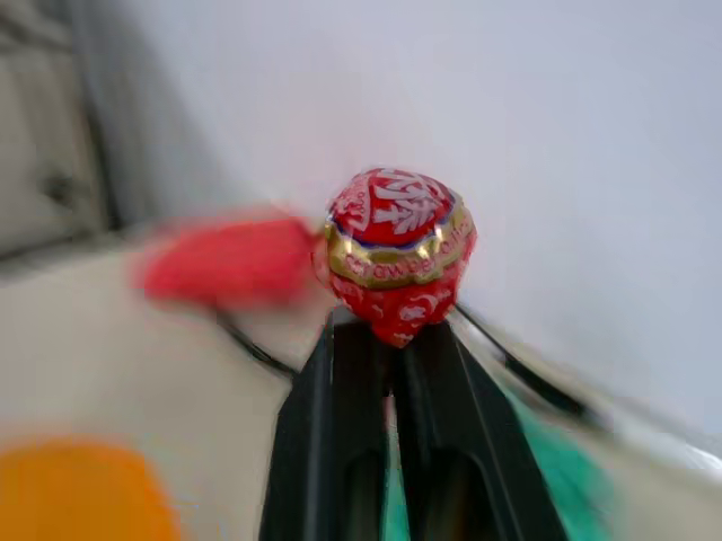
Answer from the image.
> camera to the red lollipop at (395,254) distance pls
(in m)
0.067 metres
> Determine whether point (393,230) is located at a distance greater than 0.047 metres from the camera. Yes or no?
yes
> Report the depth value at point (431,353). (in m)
0.069 metres
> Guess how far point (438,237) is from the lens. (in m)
0.068 metres
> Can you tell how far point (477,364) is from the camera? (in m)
0.068 metres
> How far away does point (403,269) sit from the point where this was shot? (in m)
0.068 metres
